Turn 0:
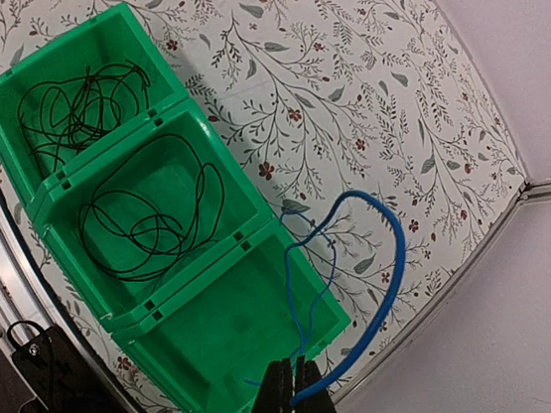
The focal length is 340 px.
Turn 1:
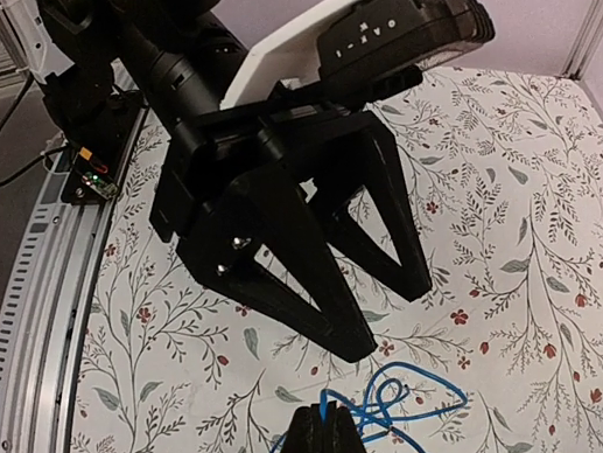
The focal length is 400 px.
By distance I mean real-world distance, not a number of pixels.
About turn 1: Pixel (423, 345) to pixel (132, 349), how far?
28.1 centimeters

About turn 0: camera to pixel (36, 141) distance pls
28.2 centimeters

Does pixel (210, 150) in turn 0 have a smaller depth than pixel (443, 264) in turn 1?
yes

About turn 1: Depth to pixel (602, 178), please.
43.7 centimeters

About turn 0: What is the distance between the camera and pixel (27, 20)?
28.5 centimeters

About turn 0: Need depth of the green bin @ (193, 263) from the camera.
25.3 centimeters

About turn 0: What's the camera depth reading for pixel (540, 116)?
46.3 centimeters

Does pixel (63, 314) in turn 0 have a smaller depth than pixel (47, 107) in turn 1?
yes

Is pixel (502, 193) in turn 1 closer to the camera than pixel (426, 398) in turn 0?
no

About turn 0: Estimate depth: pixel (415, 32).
46.0 centimeters

